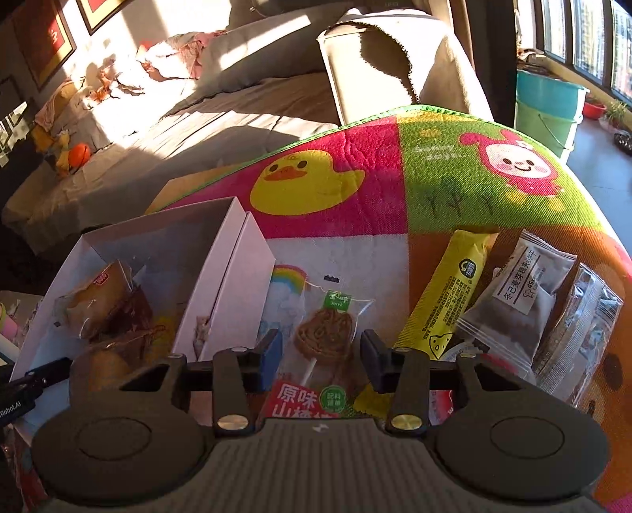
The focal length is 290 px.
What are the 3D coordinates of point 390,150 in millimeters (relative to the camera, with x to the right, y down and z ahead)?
(76, -124, 294)

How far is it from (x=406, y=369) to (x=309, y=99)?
2.600 ft

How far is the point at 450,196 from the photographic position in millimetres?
227

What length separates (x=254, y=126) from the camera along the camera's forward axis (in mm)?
675

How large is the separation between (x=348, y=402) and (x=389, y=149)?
0.257m

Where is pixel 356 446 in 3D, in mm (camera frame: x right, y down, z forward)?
(7, 35, 49)

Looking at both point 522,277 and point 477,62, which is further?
point 477,62

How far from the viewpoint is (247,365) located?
0.305 ft

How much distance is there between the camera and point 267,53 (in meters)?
0.943

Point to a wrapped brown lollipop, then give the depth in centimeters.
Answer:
[324, 331], 18.2 centimeters

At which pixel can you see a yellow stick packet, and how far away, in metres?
(450, 292), 0.160 metres

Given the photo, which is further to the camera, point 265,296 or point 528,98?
point 528,98

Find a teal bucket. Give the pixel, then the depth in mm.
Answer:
(549,106), 745 mm

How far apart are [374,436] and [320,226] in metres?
0.205

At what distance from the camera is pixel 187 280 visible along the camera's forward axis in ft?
0.759

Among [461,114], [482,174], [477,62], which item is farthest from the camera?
[477,62]

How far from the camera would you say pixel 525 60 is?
1901 millimetres

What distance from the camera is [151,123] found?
1.210 metres

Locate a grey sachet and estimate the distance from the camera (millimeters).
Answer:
[525,287], 141 millimeters

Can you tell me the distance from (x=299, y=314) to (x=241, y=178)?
0.700ft

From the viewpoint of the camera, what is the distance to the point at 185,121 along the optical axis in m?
0.906
